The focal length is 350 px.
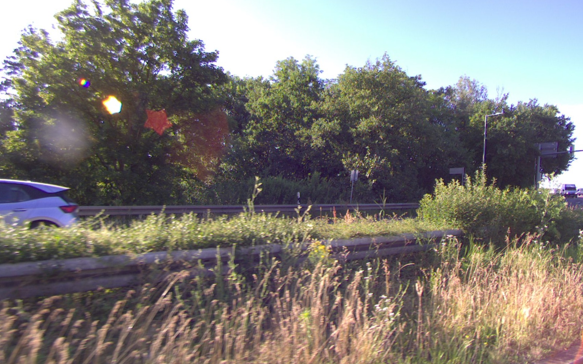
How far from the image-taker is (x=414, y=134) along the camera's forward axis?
2495 cm

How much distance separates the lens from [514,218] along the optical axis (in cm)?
648

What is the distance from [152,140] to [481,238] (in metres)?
14.0

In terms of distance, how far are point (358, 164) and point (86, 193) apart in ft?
54.3

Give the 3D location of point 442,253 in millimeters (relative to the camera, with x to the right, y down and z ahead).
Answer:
(2066, 939, 4792)

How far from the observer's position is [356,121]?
25.4 m

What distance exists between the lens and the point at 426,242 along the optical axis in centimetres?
528

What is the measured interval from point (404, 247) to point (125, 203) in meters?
6.48

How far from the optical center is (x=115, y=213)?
811 cm

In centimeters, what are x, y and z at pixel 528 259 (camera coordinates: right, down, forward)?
(331, 104, 487)

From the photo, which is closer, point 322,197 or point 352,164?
point 322,197

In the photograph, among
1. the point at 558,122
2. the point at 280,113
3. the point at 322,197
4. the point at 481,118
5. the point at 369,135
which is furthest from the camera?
the point at 558,122

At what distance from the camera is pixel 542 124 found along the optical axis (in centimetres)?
4321

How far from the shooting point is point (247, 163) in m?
29.1

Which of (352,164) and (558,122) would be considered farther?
(558,122)

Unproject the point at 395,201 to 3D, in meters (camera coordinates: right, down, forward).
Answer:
(6.42, 1.15, 21.81)

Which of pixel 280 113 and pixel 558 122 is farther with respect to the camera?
pixel 558 122

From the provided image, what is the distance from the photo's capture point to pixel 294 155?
27201 millimetres

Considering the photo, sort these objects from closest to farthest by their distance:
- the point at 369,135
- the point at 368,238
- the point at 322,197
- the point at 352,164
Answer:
the point at 368,238 → the point at 322,197 → the point at 352,164 → the point at 369,135

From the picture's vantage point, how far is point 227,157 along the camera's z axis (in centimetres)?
3077

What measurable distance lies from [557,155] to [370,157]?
3694cm

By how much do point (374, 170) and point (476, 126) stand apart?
2403 centimetres

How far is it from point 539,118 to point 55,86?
49099 mm
